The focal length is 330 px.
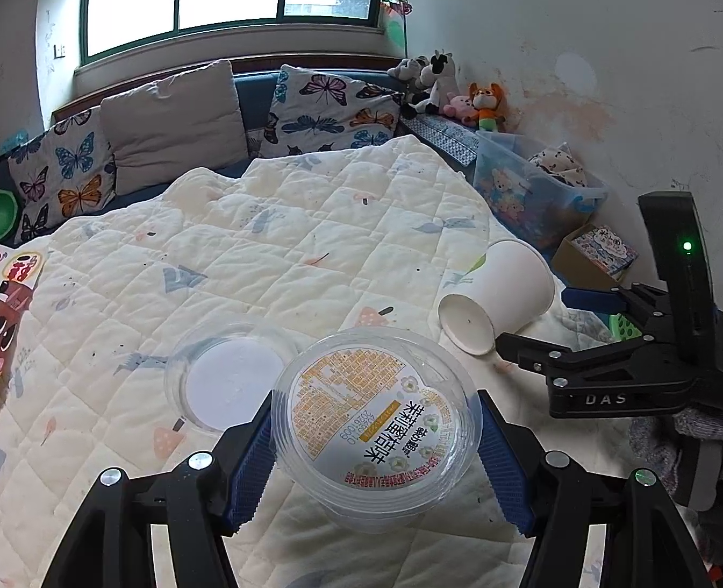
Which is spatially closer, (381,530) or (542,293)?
(381,530)

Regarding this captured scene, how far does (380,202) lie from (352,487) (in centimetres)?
36.7

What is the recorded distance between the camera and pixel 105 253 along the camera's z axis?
0.30 metres

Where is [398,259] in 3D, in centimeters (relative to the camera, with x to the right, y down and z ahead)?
(3.7, -3.4, 32.6)

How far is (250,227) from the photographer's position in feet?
1.14

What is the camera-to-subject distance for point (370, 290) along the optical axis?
0.29 metres

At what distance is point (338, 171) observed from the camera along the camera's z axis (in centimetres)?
44.4

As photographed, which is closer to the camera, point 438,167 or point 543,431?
point 543,431

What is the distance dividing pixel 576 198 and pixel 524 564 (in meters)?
0.95

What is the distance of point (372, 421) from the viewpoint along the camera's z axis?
10.1 cm

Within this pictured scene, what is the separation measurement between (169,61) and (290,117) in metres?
1.09

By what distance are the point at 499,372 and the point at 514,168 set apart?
899 mm

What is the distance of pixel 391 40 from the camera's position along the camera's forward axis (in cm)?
156.4

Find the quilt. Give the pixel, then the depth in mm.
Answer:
(323,225), 359 mm

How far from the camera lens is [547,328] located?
0.27 metres

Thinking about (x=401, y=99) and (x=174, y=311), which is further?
(x=401, y=99)

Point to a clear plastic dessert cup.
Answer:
[374, 430]

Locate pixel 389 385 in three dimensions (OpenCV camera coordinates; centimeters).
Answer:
(1.0, 3.2, 11.2)

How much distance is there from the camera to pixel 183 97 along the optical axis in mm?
1026
